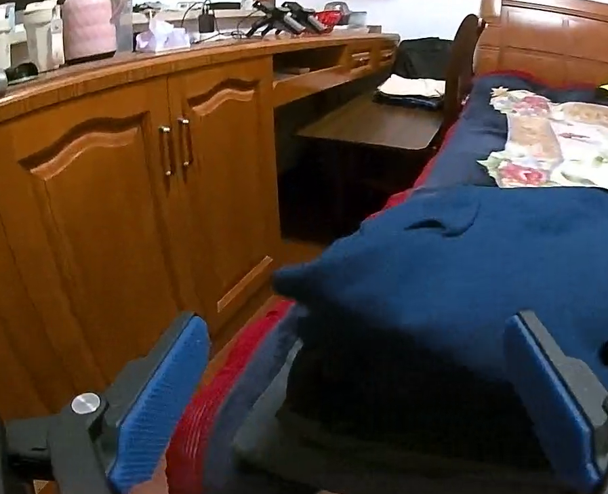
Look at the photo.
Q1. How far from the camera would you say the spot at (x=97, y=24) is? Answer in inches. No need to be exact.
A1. 27 inches

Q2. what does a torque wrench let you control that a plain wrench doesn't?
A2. How tightly a fastener is turned

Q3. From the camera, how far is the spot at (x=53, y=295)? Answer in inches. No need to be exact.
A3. 21 inches

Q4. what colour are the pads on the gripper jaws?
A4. The gripper pads are blue.

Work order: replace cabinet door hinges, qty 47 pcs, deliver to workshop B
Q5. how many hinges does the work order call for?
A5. It calls for 47 hinges.

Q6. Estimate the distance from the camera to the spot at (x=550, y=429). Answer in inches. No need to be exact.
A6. 3 inches

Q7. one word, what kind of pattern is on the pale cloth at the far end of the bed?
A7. Floral

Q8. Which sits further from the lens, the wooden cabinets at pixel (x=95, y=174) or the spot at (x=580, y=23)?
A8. the spot at (x=580, y=23)

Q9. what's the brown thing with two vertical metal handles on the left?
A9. It's a wooden cabinet with double doors.

